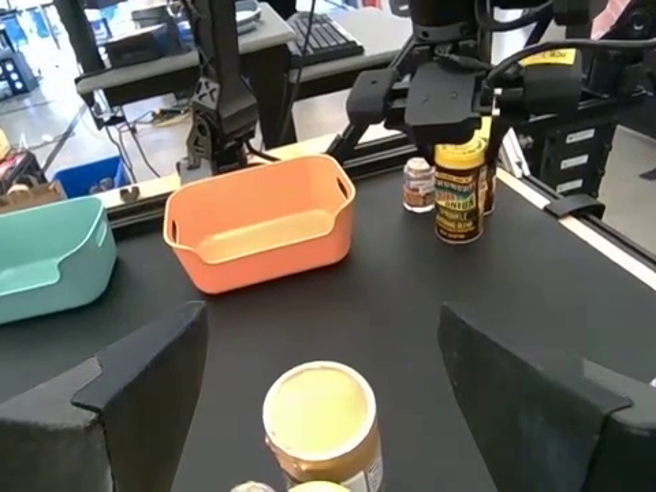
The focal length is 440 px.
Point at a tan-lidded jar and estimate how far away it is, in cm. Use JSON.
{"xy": [319, 403], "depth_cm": 23.2}
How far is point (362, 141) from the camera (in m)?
0.720
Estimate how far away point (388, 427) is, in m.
0.335
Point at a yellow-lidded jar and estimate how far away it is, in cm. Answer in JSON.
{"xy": [459, 159], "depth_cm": 42.3}
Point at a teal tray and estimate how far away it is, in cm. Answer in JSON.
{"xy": [22, 267], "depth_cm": 60.7}
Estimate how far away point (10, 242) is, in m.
0.597
